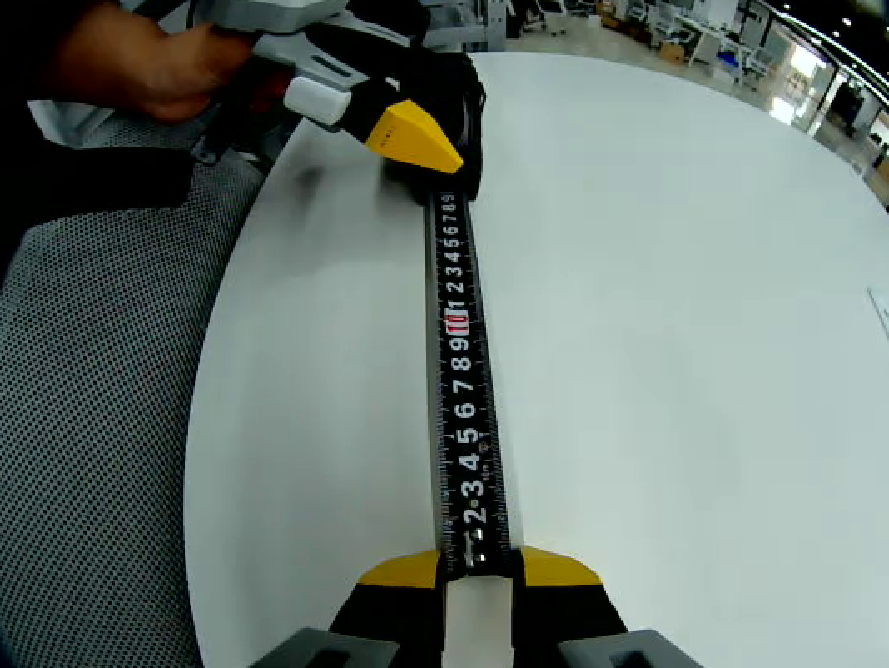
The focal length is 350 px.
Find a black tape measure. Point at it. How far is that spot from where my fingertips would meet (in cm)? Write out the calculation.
Where the fingertips would meet: at (491, 535), depth ~ 12.5 cm
Black tape measure: at (473, 535), depth ~ 10.8 cm
Forward = object depth - fingertip depth = 10.8 - 12.5 = -1.7 cm
Right of the fingertips ~ -0.7 cm
Down from the fingertips ~ -0.8 cm
Straight-line distance = sqrt(forward**2 + right**2 + down**2) = sqrt((-1.7)**2 + (-0.7)**2 + (-0.8)**2) = 2.0 cm
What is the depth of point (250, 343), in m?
0.17
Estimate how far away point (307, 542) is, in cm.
12.8
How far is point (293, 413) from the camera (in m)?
0.15
